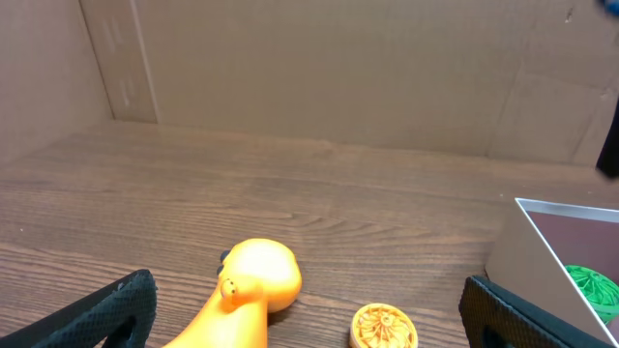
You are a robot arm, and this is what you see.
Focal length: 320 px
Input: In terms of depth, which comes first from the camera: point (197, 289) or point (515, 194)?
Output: point (197, 289)
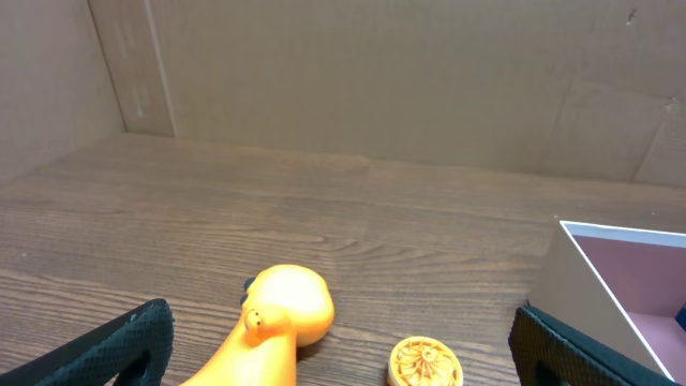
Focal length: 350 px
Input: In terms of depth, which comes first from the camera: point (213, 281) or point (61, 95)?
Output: point (213, 281)
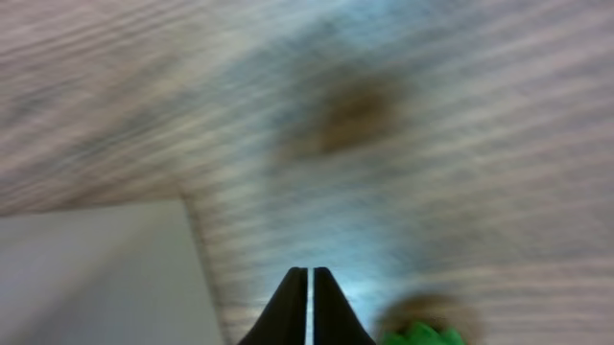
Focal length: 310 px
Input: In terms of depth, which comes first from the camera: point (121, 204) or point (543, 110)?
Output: point (543, 110)
